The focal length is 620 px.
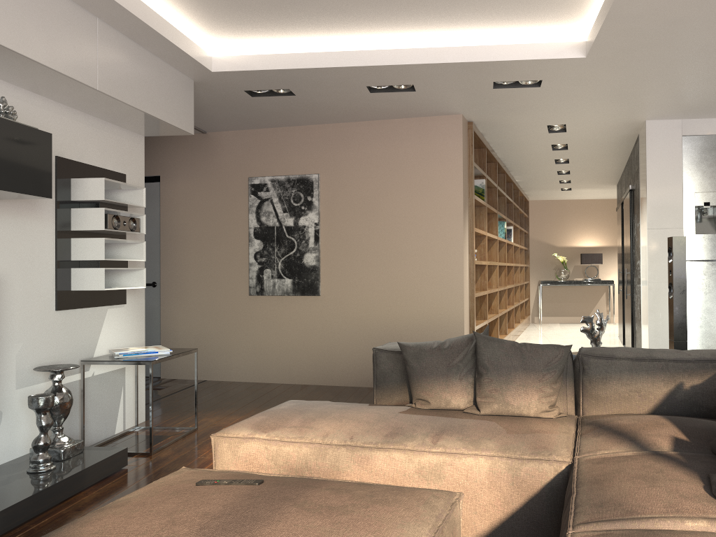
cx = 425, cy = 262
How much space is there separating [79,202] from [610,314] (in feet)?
34.3

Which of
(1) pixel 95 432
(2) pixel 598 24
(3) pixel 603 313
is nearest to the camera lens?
(2) pixel 598 24

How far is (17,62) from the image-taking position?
9.62 ft

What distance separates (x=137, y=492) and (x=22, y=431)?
186 cm

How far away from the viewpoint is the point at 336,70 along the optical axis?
433cm

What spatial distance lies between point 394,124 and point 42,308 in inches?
130

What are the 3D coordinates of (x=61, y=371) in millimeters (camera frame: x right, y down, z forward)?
(-1948, 584, 3287)

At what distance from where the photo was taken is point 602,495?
185 cm

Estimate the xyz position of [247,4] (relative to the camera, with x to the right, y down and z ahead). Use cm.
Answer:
(-106, -154, 368)

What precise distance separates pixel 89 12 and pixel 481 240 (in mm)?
4346

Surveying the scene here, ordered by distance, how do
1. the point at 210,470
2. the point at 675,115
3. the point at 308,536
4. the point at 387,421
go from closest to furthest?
the point at 308,536 < the point at 210,470 < the point at 387,421 < the point at 675,115

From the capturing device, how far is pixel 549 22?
13.1 feet

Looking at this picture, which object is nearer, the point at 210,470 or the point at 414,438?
the point at 210,470

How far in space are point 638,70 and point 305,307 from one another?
3570mm

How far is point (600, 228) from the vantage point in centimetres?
1241

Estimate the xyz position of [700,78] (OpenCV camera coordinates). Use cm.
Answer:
(205, -137, 457)

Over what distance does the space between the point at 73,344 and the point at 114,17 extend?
6.33ft

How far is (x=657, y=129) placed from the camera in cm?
583

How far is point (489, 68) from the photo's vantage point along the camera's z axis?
4296 millimetres

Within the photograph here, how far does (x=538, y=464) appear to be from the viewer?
232 centimetres

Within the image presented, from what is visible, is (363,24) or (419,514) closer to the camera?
(419,514)

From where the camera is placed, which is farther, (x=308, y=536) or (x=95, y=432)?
(x=95, y=432)

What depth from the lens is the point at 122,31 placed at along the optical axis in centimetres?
359
